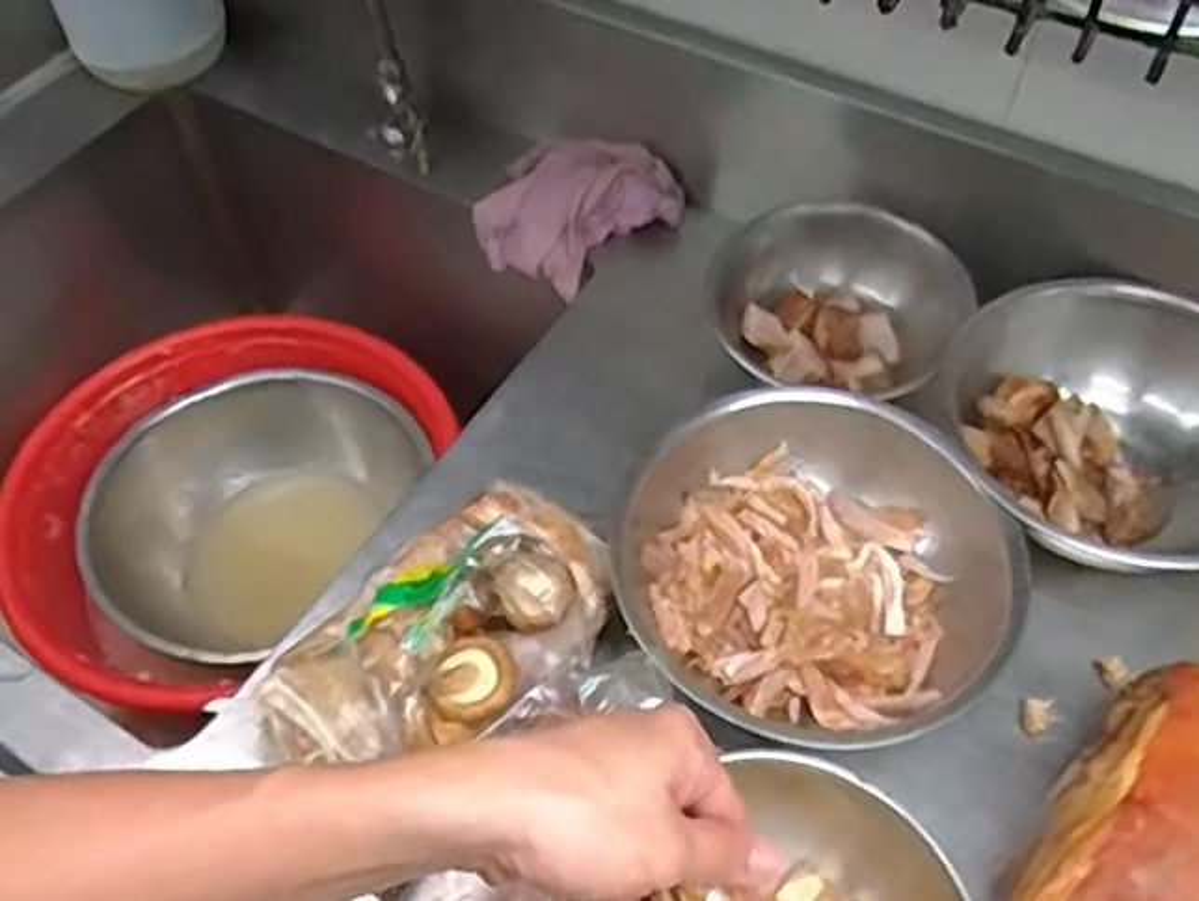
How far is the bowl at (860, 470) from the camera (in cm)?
67.9
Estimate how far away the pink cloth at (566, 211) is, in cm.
92.7
